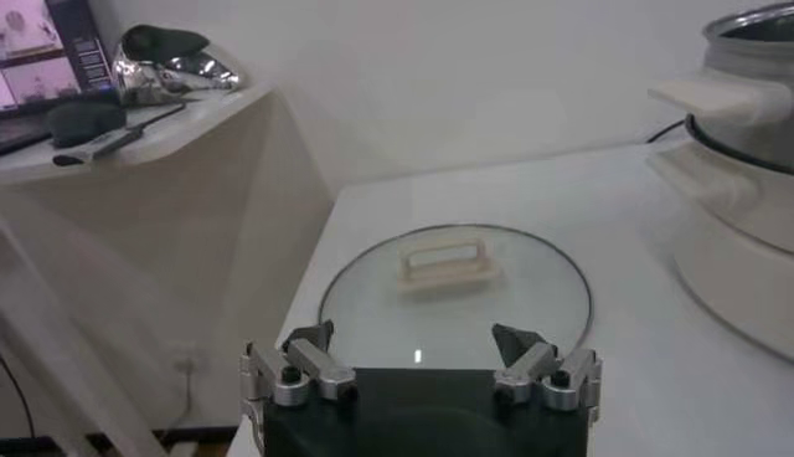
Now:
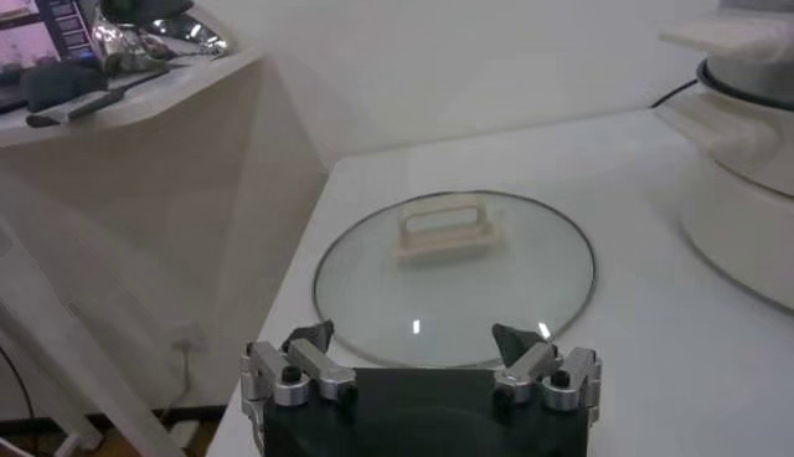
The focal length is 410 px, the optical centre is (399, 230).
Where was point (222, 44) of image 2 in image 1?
[235, 79]
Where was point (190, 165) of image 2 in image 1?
[199, 191]
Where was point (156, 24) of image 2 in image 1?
[174, 61]
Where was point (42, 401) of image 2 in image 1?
[44, 421]
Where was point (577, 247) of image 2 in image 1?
[574, 284]
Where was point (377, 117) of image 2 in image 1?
[382, 148]
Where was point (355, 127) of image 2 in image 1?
[360, 157]
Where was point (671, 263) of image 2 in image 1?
[664, 302]
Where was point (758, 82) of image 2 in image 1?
[739, 138]
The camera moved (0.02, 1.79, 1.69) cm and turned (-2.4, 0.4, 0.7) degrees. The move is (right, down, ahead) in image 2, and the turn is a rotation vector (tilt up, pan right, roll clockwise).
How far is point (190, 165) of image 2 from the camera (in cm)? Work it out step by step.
In image 1: (199, 191)
Lens distortion: small
With the camera's turn undone = (199, 191) rotated by (2.4, -0.4, -0.7) degrees = (194, 176)
Parallax in y = 176 − 165 = 11 px
Pixels from centre = 176 − 230 = -54 px
Depth = (focal length × move down − pixels from centre × move ahead) / parallax = (410 × 1.79 − (-54) × 1.69) / 11 = (733.9 − (-91.26)) / 11 = 825.16 / 11 = 75.0 cm
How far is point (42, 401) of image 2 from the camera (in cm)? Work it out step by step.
In image 1: (44, 421)
Lens distortion: small
With the camera's turn undone = (44, 421) rotated by (2.4, -0.4, -0.7) degrees = (48, 406)
Parallax in x = 48 − 42 = 6 px, too small to triangulate
Depth by eye ≈ 117.2 cm
